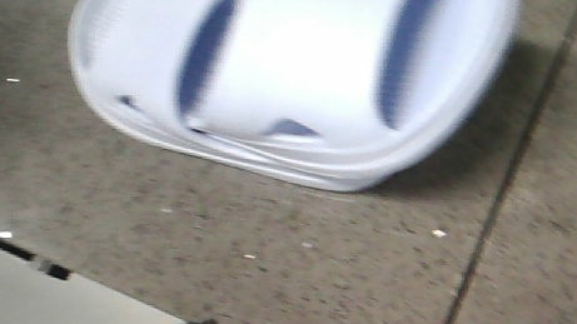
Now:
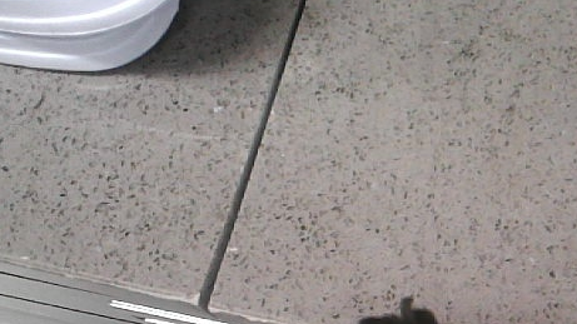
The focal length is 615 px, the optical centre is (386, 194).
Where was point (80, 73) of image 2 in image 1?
[330, 191]
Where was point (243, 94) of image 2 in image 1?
[462, 221]
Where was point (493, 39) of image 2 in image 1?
out of view
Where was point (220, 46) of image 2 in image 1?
[445, 172]
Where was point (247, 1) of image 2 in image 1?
[472, 128]
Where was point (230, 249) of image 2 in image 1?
out of view
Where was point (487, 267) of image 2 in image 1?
out of view
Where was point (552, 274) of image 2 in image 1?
out of view
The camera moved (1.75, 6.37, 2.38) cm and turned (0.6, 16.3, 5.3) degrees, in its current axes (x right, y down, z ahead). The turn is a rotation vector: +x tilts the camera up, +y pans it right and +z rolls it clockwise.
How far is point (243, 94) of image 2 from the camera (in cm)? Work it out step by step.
Match in image 1: (462, 221)
Lens distortion: small
With the camera's turn undone = (462, 221) rotated by (-0.6, -16.3, -5.3) degrees = (289, 229)
Parallax in y = 229 - 94 = 135 px
Pixels from centre = 229 - 194 = 35 px
Depth = (focal length * move down - pixels from centre * move ahead) / parallax = (615 * 6.37 - 35 * 2.38) / 135 = (3917.55 - 83.3) / 135 = 3834.25 / 135 = 28.4 cm
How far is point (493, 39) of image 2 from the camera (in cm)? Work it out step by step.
Match in image 1: out of view, so can't triangulate
Depth ≈ 30.0 cm
